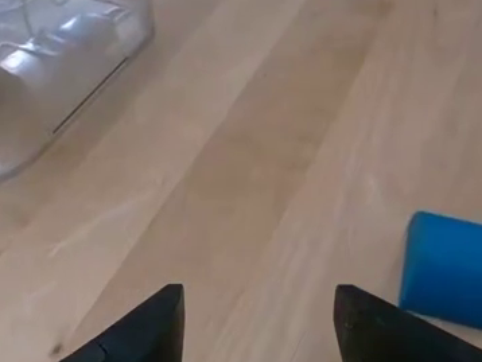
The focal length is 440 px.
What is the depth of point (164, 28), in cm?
24.9
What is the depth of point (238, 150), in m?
0.198
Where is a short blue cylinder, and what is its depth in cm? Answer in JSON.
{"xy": [461, 268], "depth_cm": 14.3}
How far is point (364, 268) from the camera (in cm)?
16.3
